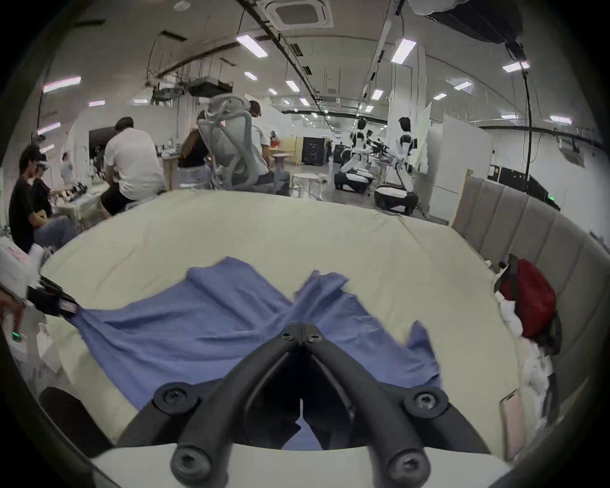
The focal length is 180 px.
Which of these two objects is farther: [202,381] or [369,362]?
[369,362]

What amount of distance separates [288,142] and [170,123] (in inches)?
193.70

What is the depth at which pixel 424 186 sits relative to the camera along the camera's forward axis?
2677 mm

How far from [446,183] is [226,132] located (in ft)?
9.90

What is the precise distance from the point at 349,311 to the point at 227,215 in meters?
0.62

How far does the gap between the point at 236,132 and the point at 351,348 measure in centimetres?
126.6

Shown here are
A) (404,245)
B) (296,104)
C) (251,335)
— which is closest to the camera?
(251,335)

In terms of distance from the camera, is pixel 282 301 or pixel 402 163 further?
pixel 402 163

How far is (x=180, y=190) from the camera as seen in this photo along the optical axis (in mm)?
1116

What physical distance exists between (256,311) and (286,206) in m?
0.63

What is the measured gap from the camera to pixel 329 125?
20.563ft

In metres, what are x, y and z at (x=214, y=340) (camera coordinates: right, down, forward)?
(-0.148, 0.157, 0.246)

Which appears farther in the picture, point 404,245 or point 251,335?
point 404,245

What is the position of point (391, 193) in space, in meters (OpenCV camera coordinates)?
(1.339, -0.790, 2.530)

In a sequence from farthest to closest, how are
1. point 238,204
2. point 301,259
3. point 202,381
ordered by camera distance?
point 238,204
point 301,259
point 202,381

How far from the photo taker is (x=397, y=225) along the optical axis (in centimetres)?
78.9

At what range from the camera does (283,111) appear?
6.28 meters

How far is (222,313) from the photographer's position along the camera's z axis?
0.29 metres

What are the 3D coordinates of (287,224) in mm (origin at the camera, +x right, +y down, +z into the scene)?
(-65, -73, 675)

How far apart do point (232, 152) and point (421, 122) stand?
3717 millimetres

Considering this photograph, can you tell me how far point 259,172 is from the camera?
126.6cm

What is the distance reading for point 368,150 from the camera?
301.5 centimetres

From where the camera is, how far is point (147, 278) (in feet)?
1.10
